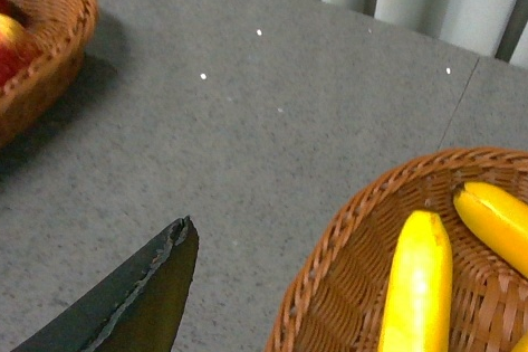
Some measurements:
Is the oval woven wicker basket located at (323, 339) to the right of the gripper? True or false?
false

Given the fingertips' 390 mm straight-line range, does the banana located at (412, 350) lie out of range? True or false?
false

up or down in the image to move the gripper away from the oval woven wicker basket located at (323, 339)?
up

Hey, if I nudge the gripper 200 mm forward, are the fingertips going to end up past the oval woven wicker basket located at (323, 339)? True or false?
true

